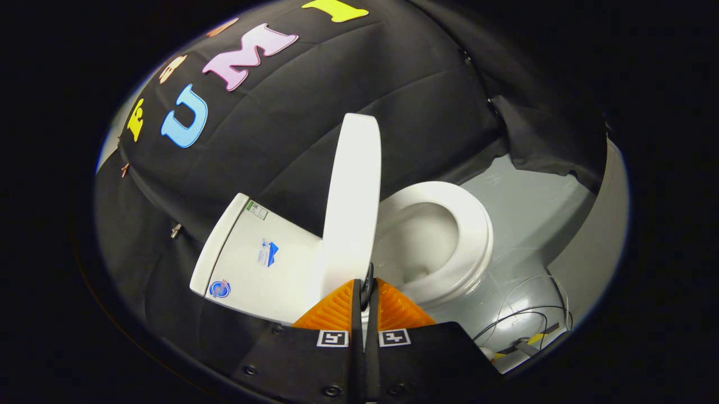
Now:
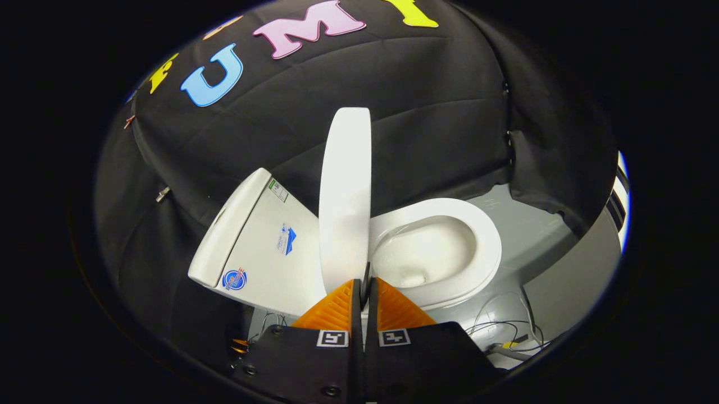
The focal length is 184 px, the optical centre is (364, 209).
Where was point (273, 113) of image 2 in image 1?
[246, 140]
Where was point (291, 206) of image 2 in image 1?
[271, 222]
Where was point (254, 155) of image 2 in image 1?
[241, 182]
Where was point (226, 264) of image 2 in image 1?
[211, 277]
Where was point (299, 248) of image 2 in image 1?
[282, 259]
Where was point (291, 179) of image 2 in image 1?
[282, 197]
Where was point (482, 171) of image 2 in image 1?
[475, 148]
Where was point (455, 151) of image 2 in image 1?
[436, 132]
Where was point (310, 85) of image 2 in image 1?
[268, 107]
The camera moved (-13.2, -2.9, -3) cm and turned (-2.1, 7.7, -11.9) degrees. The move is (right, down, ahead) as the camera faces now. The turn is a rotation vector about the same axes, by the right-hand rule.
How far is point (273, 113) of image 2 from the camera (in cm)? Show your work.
Same point in image 1: (246, 140)
Lens distortion: too large to triangulate
Depth ≈ 53.1 cm
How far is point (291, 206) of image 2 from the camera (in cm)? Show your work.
Same point in image 1: (271, 222)
Lens distortion: too large to triangulate
Depth ≈ 49.1 cm
